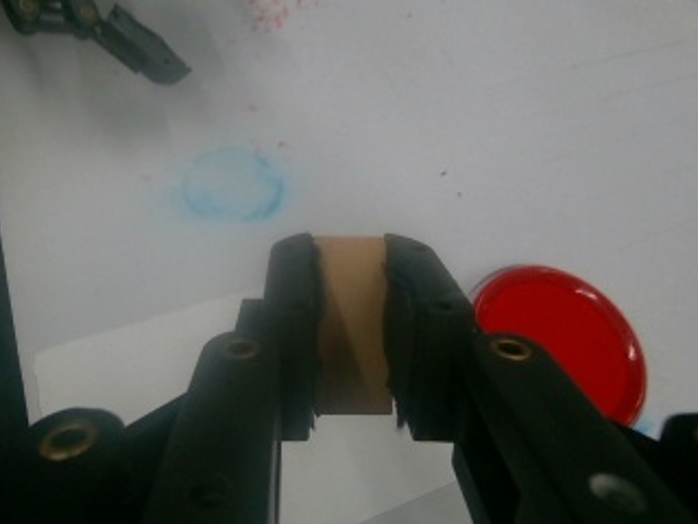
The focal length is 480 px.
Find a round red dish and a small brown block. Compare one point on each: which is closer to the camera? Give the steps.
Round red dish: at (535, 302), depth ≈ 20.7 cm
Small brown block: at (352, 391), depth ≈ 9.6 cm
Compare the depths: 9.6 < 20.7
Answer: small brown block
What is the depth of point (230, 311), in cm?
20.4
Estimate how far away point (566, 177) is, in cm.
26.2
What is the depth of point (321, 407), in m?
0.096
